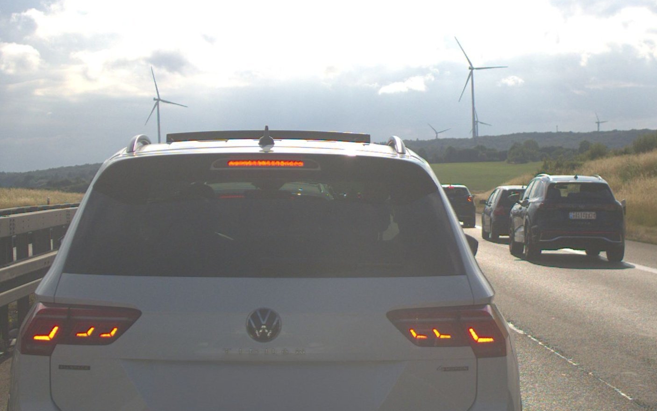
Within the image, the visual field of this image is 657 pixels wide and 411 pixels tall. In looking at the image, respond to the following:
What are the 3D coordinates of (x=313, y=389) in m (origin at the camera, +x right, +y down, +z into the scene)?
(-0.05, 0.59, 5.16)

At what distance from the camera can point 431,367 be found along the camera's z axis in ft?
16.6

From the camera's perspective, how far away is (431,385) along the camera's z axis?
16.7ft

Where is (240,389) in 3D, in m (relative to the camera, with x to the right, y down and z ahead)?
(-0.28, 0.58, 5.09)

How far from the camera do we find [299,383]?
201 inches

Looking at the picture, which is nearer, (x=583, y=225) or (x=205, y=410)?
(x=205, y=410)

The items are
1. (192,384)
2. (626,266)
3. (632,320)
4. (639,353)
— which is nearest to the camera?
(192,384)

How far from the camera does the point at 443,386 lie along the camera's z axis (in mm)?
5103

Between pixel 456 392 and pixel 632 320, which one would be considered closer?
pixel 456 392

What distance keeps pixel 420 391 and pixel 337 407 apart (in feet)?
0.92

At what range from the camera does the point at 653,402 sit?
36.4 feet

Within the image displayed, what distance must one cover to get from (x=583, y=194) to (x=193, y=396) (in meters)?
25.5

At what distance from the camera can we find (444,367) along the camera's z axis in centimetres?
505

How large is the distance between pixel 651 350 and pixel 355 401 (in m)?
9.29

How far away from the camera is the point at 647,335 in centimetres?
1563

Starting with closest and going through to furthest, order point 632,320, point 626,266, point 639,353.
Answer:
point 639,353 < point 632,320 < point 626,266

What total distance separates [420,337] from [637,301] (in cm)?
1570

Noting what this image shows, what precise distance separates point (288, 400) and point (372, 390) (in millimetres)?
278

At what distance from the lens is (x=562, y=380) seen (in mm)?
12041

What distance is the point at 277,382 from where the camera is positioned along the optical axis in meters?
5.17

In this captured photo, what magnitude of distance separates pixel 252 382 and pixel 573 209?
25.3m

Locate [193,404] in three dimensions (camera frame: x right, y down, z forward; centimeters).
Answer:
(-43, 63, 514)

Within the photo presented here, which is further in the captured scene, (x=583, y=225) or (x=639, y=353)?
(x=583, y=225)
